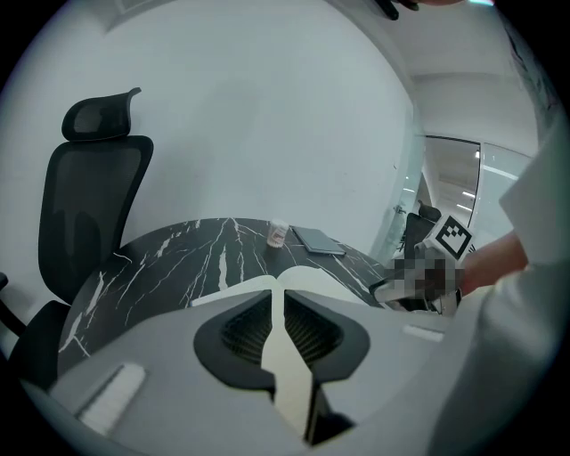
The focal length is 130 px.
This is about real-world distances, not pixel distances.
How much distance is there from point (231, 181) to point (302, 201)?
384mm

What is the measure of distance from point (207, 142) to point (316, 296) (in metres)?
0.612

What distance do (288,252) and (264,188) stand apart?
1.149ft

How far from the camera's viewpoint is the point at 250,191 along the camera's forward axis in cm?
58.9

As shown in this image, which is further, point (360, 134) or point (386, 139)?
point (386, 139)

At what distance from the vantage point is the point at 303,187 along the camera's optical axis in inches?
27.54

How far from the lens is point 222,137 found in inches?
18.08

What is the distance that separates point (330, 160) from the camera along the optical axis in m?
0.717

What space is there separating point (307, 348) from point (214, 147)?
63.0 cm

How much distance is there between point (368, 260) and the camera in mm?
465

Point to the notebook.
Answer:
(324,288)

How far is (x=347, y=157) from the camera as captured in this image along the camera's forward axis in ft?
2.503

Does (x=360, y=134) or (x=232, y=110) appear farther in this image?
(x=360, y=134)

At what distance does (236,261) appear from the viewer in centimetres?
29.3

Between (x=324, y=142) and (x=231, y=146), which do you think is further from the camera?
(x=324, y=142)

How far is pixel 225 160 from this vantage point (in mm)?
499

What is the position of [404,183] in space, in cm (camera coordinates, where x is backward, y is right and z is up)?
(-125.1, 147.8, 50.6)

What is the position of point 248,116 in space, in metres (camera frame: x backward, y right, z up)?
(-0.467, -0.142, 0.465)
